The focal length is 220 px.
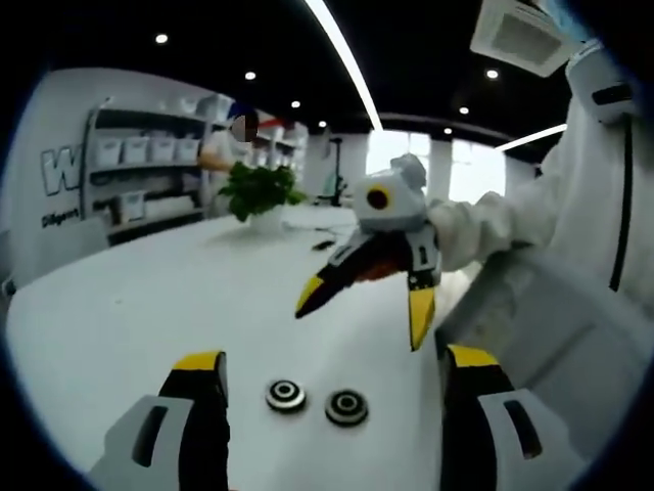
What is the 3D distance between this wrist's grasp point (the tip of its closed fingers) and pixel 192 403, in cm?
8.3

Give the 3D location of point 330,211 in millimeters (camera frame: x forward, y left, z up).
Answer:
(1608, 8, 291)

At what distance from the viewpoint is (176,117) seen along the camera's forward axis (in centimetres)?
150.1

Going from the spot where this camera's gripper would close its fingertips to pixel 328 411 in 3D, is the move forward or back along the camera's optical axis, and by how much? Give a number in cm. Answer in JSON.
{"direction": "forward", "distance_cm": 5.1}

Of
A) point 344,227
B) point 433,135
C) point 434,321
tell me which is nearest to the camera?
point 434,321

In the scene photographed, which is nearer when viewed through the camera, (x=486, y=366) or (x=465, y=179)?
(x=486, y=366)

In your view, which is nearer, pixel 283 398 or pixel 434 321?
pixel 283 398

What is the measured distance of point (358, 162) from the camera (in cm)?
471.1

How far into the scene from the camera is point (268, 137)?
3106 mm

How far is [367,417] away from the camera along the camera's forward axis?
172 millimetres

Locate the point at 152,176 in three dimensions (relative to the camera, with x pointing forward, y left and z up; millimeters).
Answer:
(1771, 2071, 853)

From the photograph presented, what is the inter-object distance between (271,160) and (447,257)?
3.65 m

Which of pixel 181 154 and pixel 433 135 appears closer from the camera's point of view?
pixel 181 154

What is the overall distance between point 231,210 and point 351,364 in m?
0.75

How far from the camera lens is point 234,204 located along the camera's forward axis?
2.538ft

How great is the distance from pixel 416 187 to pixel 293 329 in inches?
10.22

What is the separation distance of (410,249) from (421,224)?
30 millimetres

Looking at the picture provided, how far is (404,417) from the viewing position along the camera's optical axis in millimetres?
168

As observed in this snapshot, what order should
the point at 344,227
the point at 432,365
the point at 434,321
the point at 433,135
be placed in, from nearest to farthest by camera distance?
the point at 432,365 < the point at 434,321 < the point at 344,227 < the point at 433,135

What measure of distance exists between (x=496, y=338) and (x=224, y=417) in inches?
11.80

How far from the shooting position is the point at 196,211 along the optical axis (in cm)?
225.4

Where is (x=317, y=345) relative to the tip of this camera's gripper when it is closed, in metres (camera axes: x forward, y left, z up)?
(0.168, 0.024, -0.074)

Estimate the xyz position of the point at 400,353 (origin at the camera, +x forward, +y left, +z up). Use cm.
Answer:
(27.0, -9.6, -14.4)

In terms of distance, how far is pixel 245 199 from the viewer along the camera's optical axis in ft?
2.51

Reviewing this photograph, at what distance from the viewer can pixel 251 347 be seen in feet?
0.87

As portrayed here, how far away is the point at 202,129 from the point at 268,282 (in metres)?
2.61

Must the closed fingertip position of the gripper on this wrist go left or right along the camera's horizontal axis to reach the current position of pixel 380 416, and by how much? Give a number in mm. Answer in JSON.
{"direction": "right", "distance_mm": 47}
